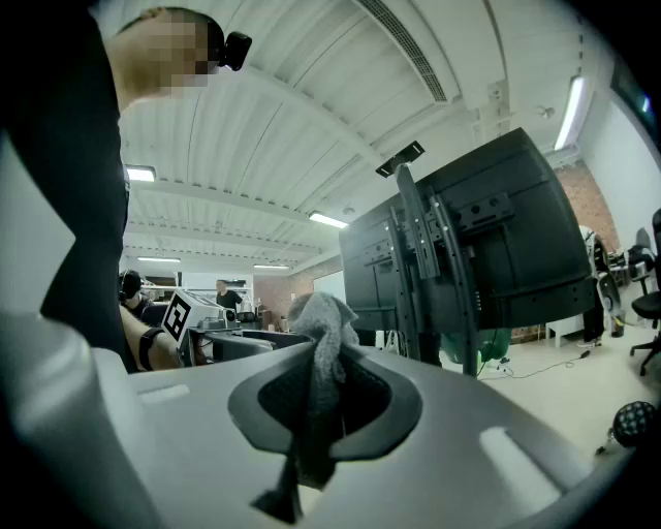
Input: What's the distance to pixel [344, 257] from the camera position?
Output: 3.5 ft
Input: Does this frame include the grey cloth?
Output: yes
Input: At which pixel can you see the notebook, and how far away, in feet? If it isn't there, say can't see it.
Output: can't see it
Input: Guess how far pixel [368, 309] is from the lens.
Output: 2.8 ft
